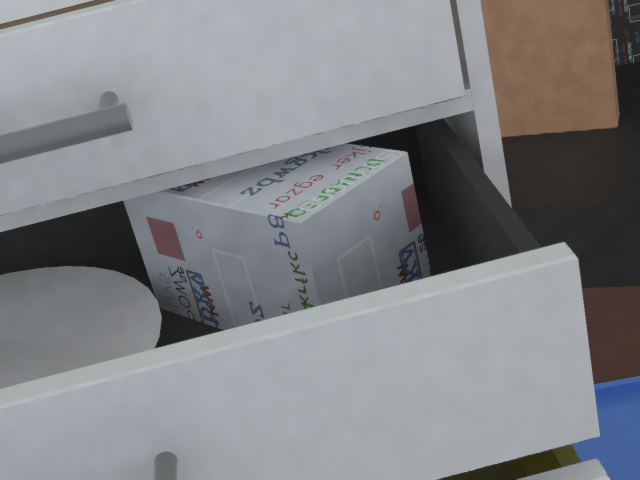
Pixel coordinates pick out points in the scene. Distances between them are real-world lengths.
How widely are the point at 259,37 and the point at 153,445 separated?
17.6 centimetres

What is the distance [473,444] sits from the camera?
1.170ft

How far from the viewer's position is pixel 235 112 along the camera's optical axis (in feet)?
1.424

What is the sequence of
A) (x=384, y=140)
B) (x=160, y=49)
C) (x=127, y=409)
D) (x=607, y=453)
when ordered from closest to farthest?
(x=127, y=409), (x=160, y=49), (x=384, y=140), (x=607, y=453)

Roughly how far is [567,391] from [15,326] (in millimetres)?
295

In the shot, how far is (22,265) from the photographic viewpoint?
55.4cm

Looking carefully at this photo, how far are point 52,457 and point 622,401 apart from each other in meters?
0.439

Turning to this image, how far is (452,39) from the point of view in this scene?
433mm

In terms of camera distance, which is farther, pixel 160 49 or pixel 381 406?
pixel 160 49

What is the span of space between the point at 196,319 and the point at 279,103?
0.124m

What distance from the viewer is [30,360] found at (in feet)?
1.618

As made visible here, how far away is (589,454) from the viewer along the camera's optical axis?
2.065 ft

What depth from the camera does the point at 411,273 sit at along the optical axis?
460mm

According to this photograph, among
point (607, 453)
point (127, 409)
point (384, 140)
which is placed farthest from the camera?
point (607, 453)

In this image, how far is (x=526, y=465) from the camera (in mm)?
474

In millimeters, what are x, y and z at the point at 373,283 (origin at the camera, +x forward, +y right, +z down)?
(442, 23, 19)

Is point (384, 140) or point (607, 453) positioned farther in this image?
point (607, 453)

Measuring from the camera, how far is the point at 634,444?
0.628 m

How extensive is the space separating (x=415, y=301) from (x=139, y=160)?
0.163m

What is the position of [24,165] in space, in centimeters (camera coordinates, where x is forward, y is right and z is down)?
(43.2, -12.5, -3.2)

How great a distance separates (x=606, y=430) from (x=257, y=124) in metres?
0.340

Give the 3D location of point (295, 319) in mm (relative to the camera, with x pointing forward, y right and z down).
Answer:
(334, -8, 26)

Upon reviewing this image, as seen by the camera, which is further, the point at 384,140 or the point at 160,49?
the point at 384,140
